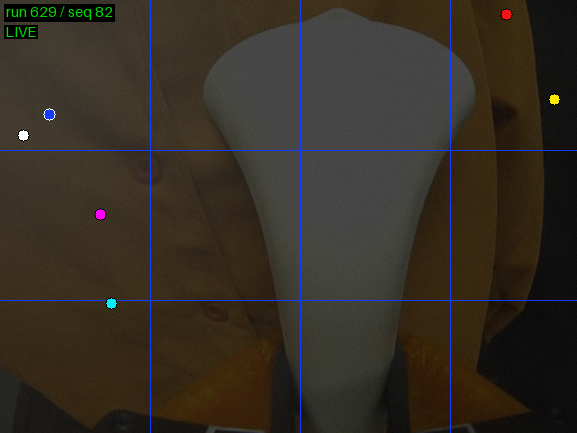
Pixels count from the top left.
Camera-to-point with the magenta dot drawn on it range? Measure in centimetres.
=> Close to 19.1 cm.
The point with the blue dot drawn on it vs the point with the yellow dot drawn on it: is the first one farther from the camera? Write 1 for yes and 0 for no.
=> 0
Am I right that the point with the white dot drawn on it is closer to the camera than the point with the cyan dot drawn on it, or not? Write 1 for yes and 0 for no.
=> 1
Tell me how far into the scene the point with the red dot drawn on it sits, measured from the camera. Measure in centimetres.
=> Somewhere near 17.7 cm.
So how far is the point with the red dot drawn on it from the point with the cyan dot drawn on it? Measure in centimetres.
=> 31.4 cm
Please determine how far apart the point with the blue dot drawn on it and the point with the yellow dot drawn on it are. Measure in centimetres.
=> Just about 68.1 cm.
